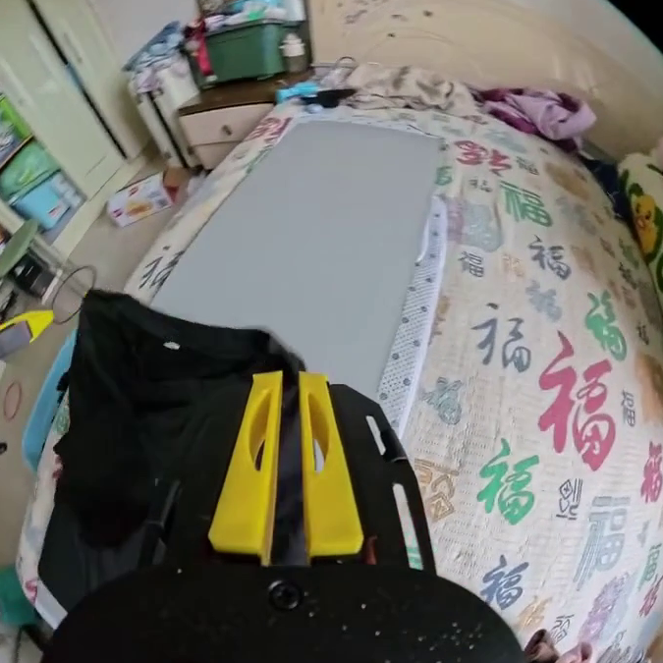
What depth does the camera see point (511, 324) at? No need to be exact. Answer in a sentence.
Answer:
The depth is 21 inches.
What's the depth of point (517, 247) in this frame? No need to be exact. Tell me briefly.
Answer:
About 26 inches.
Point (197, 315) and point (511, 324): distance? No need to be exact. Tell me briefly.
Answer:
Just about 27 inches.
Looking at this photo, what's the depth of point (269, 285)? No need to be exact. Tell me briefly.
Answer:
Looks like 24 inches.
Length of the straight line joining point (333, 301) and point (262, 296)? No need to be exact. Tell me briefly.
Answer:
Roughly 6 inches in a straight line.
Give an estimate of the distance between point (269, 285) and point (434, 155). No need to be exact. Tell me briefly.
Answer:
Around 30 inches, point to point.
